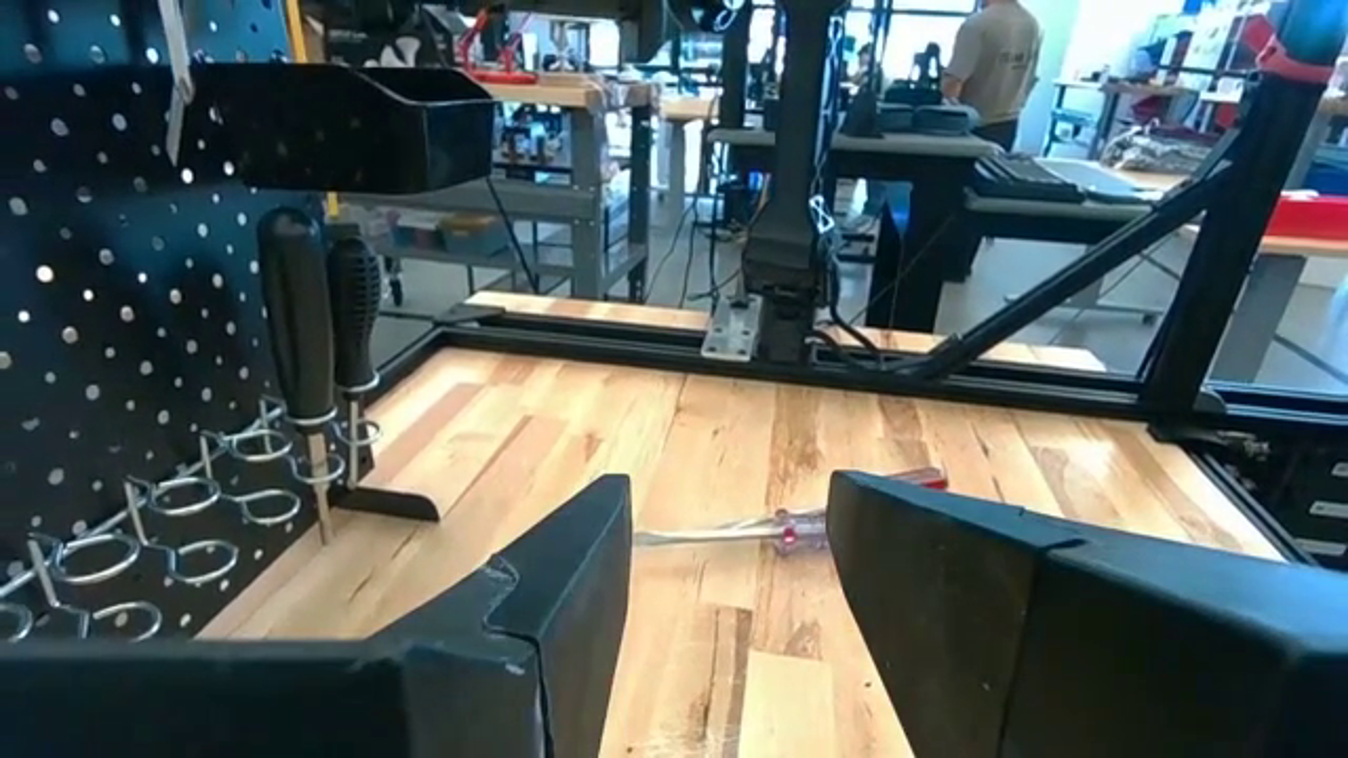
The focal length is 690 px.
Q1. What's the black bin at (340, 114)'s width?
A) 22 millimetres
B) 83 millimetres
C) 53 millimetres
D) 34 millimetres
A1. C

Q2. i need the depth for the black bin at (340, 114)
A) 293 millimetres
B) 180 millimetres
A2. A

